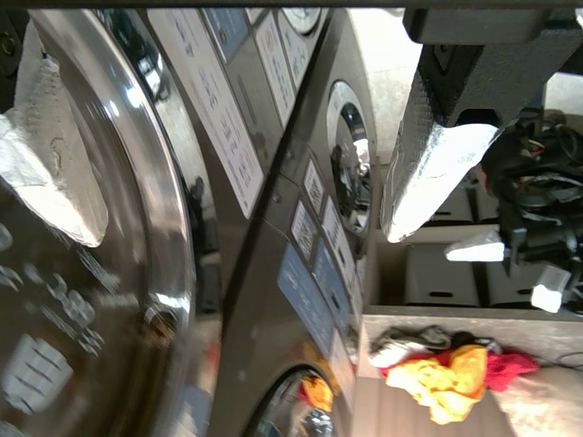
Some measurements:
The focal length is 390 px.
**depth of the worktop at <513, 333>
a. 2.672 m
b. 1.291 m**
b

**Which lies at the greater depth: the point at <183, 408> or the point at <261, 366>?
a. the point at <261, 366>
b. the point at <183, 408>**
a

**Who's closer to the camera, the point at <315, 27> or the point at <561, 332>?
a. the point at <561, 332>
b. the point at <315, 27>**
b

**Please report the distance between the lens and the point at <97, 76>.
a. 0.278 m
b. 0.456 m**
a

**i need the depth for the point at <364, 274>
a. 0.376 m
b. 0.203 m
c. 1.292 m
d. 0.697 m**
c

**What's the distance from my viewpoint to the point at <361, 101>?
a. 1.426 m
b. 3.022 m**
a

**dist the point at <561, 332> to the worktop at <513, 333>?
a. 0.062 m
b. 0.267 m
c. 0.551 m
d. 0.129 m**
d

